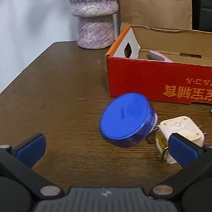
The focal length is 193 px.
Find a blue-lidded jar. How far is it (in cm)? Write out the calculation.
Position in the image: (126, 119)
Edges: (108, 139), (148, 100)
Size in the image = √((148 - 108)² + (139 - 100)²) = 56 px
Physical size ≈ 6.1 cm
Distance = focal length × physical size / size in the image = 193 × 6.1 / 56 = 21.0 cm
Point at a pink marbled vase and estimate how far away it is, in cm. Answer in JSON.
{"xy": [93, 5], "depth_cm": 43.6}
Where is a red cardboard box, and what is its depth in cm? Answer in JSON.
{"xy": [198, 86], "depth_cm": 25.4}
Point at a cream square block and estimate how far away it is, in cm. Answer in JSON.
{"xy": [183, 125], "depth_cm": 19.4}
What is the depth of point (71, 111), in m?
0.28
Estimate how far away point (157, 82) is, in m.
0.27
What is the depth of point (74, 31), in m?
0.60
